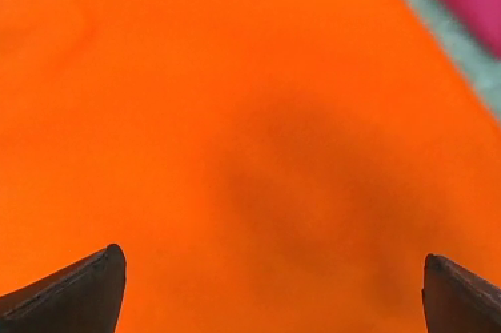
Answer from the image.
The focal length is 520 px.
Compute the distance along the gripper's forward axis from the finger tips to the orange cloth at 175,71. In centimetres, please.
12.6cm

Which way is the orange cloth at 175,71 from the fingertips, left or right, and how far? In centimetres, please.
Left by 5.2cm

